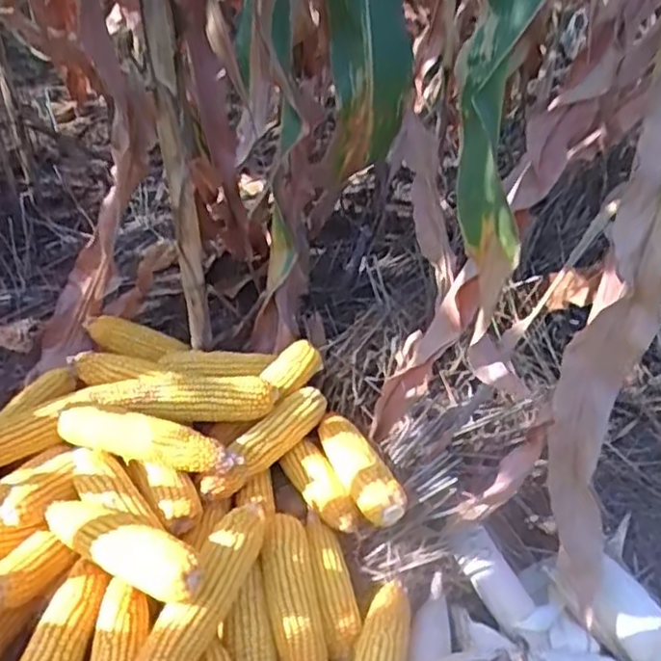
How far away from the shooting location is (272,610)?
2.609 feet

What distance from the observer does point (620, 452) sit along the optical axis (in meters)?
1.079

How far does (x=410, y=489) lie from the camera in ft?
2.874

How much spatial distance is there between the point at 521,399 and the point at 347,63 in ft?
1.795

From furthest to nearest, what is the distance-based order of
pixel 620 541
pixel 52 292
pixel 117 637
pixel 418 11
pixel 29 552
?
pixel 418 11 > pixel 52 292 > pixel 620 541 > pixel 29 552 > pixel 117 637

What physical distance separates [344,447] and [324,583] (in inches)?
6.92

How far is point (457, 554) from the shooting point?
0.878 m

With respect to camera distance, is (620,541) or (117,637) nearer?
(117,637)

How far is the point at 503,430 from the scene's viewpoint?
107.5 centimetres

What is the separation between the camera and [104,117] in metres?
1.729

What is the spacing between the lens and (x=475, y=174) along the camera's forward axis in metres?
0.701

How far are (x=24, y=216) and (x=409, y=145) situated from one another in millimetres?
904

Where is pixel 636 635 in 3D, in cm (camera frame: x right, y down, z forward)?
(33.6, 33.5, 77.4)

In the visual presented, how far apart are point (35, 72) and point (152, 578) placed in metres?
1.826

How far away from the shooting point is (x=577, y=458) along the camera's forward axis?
0.780 metres

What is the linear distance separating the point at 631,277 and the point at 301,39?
61.2 centimetres

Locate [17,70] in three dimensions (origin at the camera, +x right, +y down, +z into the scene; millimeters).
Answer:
(-980, -814, 2207)

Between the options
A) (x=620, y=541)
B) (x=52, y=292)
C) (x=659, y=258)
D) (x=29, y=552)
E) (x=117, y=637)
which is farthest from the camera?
(x=52, y=292)

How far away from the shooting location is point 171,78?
87.6 cm

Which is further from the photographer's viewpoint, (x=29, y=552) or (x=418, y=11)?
(x=418, y=11)

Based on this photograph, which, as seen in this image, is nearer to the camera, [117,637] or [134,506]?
[117,637]

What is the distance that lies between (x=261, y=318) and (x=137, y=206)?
0.514 metres

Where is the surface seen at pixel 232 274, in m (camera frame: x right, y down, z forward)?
(-0.192, -0.110, 1.381)
